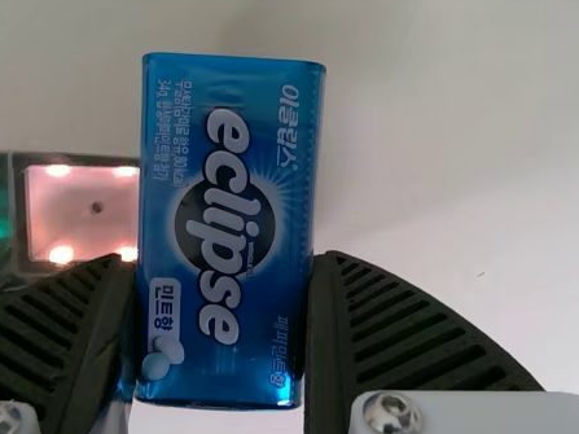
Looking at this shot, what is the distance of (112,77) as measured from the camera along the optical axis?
0.440 feet

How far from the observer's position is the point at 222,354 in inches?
4.33

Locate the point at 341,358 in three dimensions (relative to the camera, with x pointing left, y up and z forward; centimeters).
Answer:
(-0.9, -2.4, 8.7)

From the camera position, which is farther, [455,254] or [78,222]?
[455,254]

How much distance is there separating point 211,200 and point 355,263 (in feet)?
0.12

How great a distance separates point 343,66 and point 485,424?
10.6 centimetres

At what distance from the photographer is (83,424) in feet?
0.23

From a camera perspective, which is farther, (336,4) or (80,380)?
(336,4)

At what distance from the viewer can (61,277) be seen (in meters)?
0.11

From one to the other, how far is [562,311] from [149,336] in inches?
5.58

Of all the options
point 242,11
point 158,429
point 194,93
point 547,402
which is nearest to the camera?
point 547,402

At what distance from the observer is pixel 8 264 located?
0.14 metres

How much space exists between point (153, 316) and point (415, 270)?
0.09 meters

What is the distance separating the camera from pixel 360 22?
0.14 m

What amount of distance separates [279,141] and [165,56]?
0.03 metres

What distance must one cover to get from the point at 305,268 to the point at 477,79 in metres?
0.09

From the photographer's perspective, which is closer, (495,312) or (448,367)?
(448,367)

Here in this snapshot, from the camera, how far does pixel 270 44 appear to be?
0.14m

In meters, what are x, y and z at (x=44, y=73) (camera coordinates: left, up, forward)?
(0.065, 0.038, 0.130)

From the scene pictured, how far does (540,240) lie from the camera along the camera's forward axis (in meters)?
0.17

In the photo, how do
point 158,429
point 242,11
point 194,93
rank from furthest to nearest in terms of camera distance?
point 158,429 → point 242,11 → point 194,93

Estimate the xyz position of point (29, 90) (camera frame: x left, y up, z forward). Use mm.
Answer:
(70, 34, 130)

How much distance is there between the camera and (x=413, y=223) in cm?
16.0
